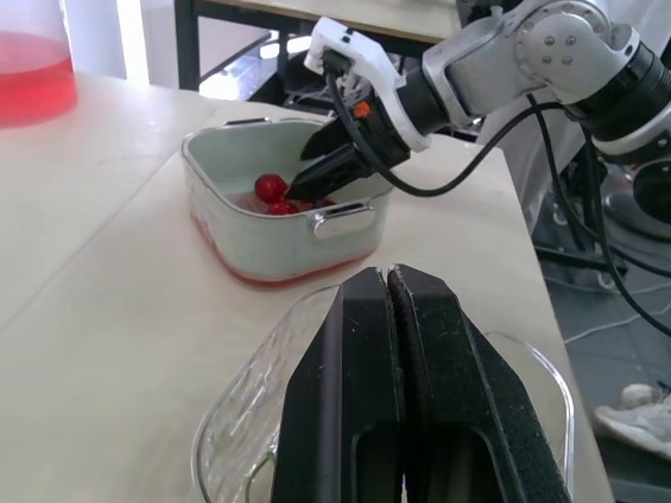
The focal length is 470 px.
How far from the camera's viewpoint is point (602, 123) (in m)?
0.294

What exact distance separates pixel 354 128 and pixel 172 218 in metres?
0.194

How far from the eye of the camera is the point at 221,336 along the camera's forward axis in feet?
1.049

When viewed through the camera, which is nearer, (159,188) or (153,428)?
(153,428)

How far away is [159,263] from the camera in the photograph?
1.219 ft

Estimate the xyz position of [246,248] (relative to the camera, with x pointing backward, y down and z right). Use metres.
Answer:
(-0.327, -0.002, -0.062)

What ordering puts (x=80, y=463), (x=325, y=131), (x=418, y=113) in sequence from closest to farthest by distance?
(x=80, y=463) → (x=418, y=113) → (x=325, y=131)

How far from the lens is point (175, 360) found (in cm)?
30.1

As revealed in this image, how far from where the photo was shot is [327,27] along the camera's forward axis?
1.001 feet

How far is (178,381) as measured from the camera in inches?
11.32

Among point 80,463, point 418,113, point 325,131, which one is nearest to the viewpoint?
point 80,463

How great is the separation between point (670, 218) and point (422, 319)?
1.053 ft

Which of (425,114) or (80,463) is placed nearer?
(80,463)

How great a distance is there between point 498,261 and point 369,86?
21.4cm

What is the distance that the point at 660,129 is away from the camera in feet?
0.927

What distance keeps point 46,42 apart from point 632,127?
57.3 cm

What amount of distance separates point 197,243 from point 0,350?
0.503 feet

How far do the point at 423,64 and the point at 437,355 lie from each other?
0.937 feet

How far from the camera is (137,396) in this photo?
0.277 meters

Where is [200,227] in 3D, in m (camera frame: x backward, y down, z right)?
(-0.391, -0.020, -0.112)

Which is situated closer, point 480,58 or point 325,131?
point 480,58

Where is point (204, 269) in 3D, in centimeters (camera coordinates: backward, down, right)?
(-37.1, 1.4, -10.3)

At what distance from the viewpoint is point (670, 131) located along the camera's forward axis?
0.929 feet
